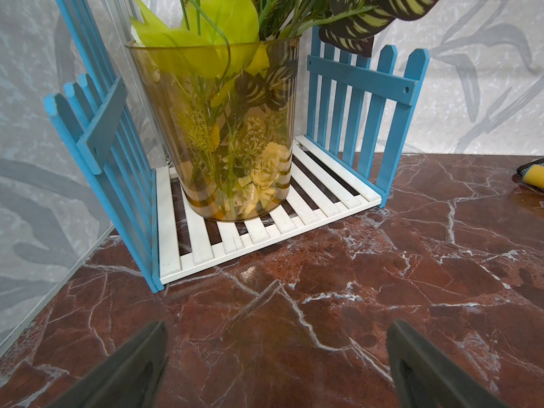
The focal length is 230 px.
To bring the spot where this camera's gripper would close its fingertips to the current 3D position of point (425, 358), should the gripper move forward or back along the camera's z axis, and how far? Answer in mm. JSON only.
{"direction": "back", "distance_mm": 25}

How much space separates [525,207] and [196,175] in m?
0.42

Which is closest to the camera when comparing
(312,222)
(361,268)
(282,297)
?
(282,297)

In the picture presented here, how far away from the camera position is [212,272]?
0.24 meters

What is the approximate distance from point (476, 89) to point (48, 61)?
2.073ft

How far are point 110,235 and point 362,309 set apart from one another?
301mm

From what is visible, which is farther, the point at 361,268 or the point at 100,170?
the point at 361,268

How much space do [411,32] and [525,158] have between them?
0.921 feet

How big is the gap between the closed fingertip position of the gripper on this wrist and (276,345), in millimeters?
109

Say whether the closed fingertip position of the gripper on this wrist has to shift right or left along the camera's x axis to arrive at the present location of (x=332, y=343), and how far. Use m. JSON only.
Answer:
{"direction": "right", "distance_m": 0.048}

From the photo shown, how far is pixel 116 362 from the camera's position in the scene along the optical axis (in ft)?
0.24

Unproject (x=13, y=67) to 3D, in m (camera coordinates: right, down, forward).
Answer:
(-0.281, -0.139, 0.251)

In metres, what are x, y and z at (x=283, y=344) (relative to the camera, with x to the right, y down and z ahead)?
(0.010, 0.108, 0.188)

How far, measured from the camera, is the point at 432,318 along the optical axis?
0.646 feet

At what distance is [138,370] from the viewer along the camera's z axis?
0.258 feet

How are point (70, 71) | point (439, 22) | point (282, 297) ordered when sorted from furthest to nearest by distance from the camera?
point (439, 22)
point (70, 71)
point (282, 297)

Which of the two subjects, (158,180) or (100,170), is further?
(158,180)

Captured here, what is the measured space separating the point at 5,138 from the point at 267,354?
0.34m

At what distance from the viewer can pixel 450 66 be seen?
14.70 inches

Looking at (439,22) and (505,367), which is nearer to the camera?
(505,367)

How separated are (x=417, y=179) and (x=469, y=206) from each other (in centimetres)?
7.5

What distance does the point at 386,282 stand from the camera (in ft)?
0.74

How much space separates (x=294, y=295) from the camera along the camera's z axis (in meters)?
0.22

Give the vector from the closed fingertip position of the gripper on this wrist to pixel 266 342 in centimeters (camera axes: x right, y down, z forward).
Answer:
(-0.6, 5.7, 9.4)

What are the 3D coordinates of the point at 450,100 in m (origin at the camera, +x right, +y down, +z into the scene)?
(0.316, -0.171, 0.400)

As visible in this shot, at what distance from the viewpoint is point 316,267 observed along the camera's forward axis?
0.792 feet

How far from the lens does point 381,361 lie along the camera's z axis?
0.17 m
